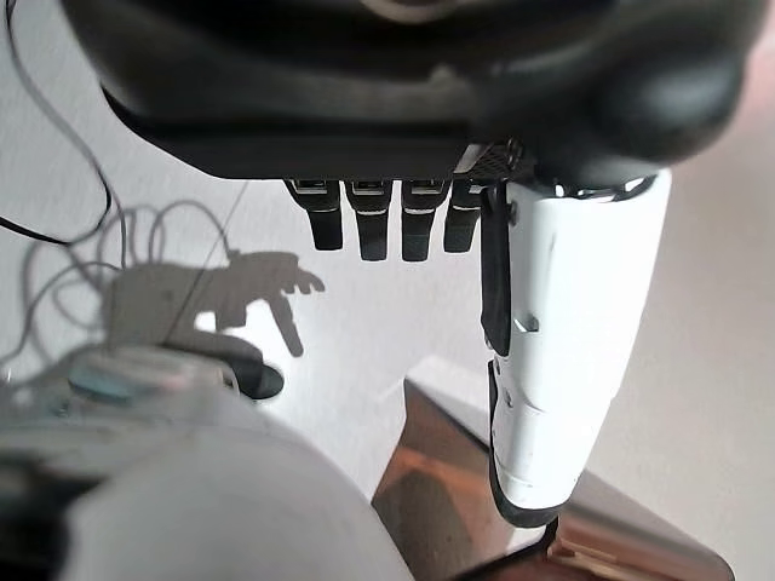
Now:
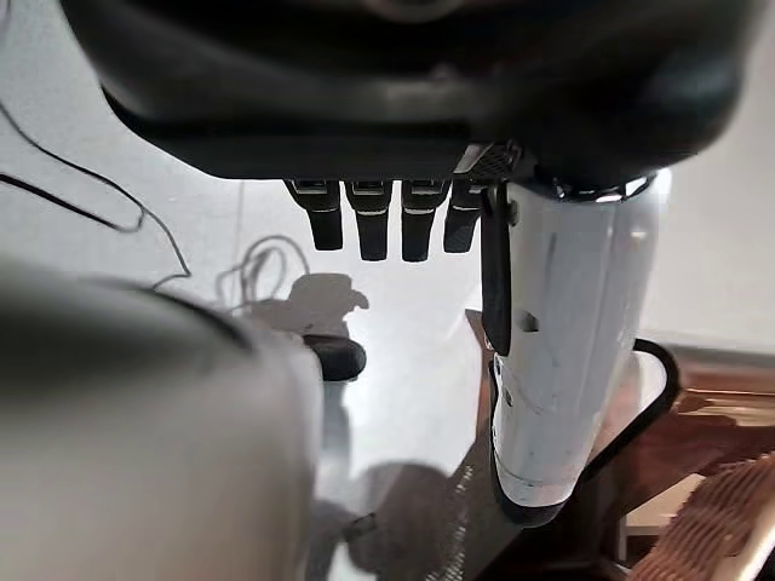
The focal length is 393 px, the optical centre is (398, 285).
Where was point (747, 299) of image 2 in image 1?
[643, 438]
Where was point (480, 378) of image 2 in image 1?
[395, 446]
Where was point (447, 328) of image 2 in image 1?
[382, 389]
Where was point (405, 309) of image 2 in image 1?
[350, 359]
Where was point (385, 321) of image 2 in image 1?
[328, 365]
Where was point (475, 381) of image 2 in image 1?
[390, 449]
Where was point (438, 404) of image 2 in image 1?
[350, 461]
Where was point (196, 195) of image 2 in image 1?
[185, 184]
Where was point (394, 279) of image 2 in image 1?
[349, 327]
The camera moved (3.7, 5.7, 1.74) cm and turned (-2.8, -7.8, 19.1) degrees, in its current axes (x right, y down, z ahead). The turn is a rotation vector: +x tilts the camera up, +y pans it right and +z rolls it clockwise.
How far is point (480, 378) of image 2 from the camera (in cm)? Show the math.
In image 1: (395, 446)
Lens distortion: small
Without the rotation = (395, 446) rotated by (2.8, 7.8, -19.1) degrees = (497, 410)
Shift in y = 410 - 378 = 32 px
Pixels from centre = 410 - 285 = 125 px
Depth = (focal length * move down - pixels from centre * move ahead) / shift = (393 * 5.7 - 125 * 1.74) / 32 = (2240.1 - 217.5) / 32 = 2022.6 / 32 = 63.2 cm
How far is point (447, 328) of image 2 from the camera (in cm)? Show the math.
In image 1: (382, 389)
Lens distortion: small
Without the rotation = (382, 389) rotated by (2.8, 7.8, -19.1) degrees = (466, 361)
Shift in y = 361 - 328 = 33 px
Pixels from centre = 361 - 285 = 76 px
Depth = (focal length * move down - pixels from centre * move ahead) / shift = (393 * 5.7 - 76 * 1.74) / 33 = (2240.1 - 132.24) / 33 = 2107.86 / 33 = 63.9 cm
